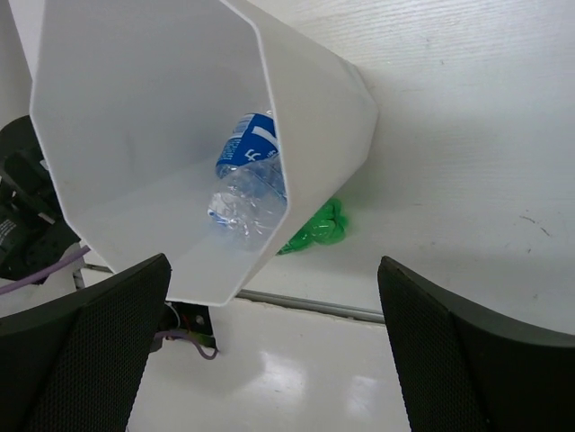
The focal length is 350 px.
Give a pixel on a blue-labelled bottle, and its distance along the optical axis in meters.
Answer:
[247,144], 0.331 meters

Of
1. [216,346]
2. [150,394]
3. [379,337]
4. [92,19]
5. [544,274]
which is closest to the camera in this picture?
[92,19]

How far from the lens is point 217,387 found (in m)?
0.728

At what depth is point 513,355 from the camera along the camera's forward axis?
2.33 inches

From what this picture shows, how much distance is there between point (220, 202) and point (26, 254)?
225mm

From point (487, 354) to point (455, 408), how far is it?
0.073 feet

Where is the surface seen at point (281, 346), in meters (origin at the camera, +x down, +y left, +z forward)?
(0.215, 0.011, 0.604)

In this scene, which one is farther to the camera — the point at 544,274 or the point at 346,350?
the point at 346,350

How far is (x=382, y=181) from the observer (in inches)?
17.33

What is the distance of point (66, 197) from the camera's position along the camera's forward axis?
0.285m

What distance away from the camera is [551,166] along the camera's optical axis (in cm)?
35.2

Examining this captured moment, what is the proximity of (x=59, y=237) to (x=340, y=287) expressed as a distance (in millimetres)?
363

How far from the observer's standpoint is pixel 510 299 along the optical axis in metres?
0.410

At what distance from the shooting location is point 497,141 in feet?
1.205

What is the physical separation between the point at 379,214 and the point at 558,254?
0.640 ft

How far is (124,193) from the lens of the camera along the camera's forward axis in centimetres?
32.4

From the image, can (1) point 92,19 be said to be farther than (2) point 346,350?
No

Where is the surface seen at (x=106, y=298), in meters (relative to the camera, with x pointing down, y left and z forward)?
(0.022, 0.052, 0.099)
